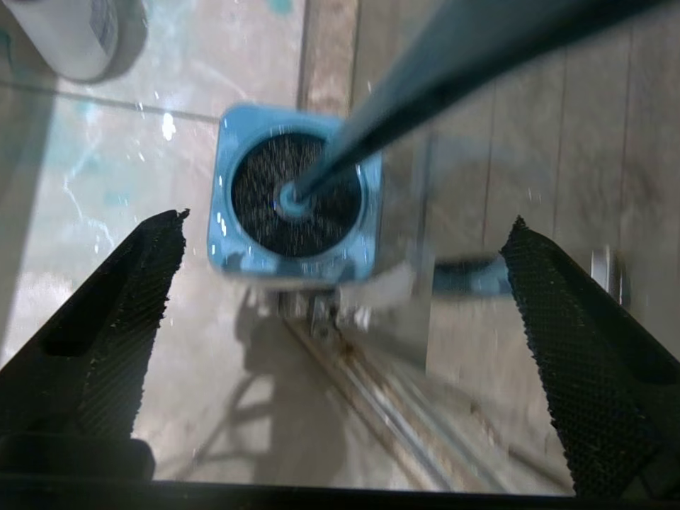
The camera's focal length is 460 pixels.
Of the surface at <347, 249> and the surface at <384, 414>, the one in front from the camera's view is the surface at <347, 249>.
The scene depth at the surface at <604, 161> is 50.9 centimeters.
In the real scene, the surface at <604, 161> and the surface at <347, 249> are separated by 38.4 centimeters, point to point.
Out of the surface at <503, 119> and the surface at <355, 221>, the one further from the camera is the surface at <503, 119>.
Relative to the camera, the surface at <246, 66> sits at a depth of 44.0 centimeters.
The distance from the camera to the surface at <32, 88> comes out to 38.5 centimeters.
